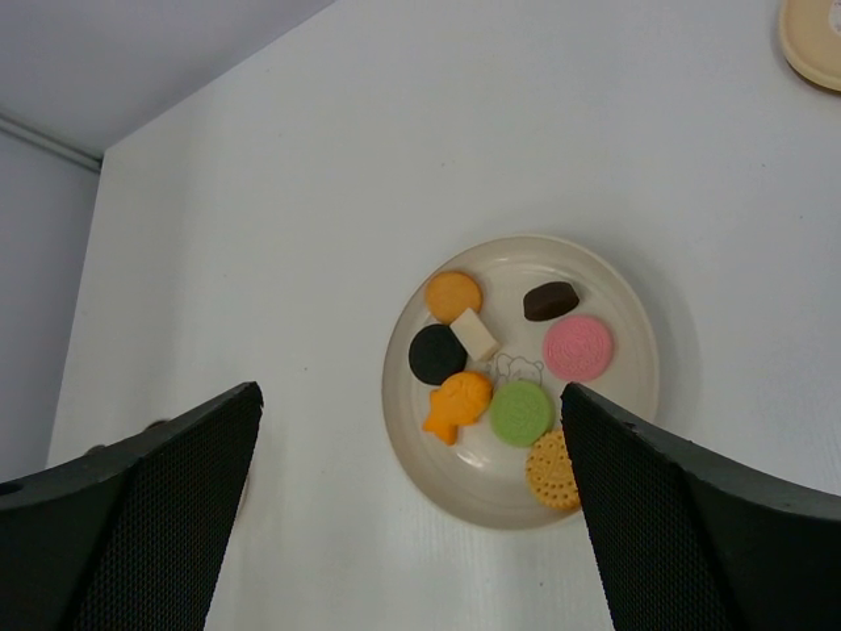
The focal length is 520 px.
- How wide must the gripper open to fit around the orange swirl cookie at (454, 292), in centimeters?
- It's about 4 cm across.
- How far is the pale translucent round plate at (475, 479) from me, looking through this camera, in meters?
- Depth: 0.36 m.
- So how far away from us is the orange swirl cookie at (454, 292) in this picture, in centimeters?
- The camera is 38 cm from the orange swirl cookie at (454, 292).
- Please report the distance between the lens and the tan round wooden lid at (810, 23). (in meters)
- 0.30 m or so.
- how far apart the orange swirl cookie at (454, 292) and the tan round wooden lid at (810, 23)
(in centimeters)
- The distance is about 27 cm.
